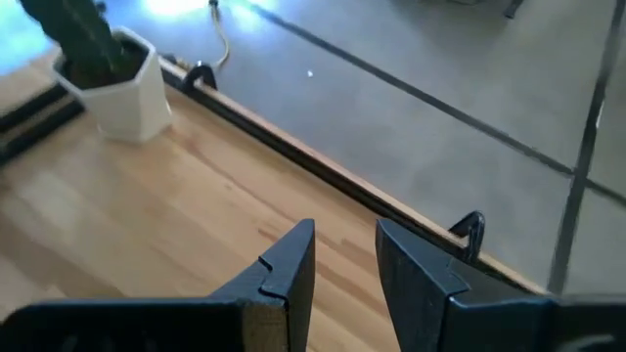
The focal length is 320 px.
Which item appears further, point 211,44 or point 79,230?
point 211,44

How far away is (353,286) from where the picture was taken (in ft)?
1.58

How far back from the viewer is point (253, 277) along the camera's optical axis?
0.216 feet

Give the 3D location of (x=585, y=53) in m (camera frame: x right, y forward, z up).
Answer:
(2.025, 2.392, 0.943)

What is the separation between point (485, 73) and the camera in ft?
7.03

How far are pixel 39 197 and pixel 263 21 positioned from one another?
2014 millimetres

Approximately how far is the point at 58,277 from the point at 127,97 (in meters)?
0.27

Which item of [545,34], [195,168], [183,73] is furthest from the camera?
[545,34]

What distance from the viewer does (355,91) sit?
1916mm

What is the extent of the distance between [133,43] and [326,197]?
39.4cm

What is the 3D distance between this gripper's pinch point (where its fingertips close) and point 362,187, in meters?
0.45

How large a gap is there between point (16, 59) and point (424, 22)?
8.021 feet

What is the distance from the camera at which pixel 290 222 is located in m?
0.52

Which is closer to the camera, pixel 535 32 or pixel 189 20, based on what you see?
pixel 189 20

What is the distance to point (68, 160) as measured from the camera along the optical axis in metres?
0.54

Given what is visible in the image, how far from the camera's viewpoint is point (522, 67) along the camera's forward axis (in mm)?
2221

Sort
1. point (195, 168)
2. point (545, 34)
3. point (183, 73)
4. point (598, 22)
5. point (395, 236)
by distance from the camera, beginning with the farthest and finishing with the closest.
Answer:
point (598, 22) > point (545, 34) > point (183, 73) > point (195, 168) > point (395, 236)

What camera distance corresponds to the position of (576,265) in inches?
58.63

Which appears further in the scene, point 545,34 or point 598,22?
point 598,22

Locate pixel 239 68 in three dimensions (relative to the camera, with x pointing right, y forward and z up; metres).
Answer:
(-0.478, 1.924, 0.658)

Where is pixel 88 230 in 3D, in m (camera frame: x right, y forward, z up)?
(-0.350, 0.481, -0.080)

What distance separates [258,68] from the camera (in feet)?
6.36

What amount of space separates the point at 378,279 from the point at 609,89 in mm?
2712

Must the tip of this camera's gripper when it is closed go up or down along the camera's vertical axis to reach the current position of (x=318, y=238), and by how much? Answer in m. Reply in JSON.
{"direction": "down", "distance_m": 0.079}

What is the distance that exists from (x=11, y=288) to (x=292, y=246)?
55.5 centimetres

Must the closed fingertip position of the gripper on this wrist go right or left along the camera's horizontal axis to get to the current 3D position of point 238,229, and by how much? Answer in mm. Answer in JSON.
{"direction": "left", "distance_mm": 138}

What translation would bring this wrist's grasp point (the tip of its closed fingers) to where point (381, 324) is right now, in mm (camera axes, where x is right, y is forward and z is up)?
(82, 350, -193)
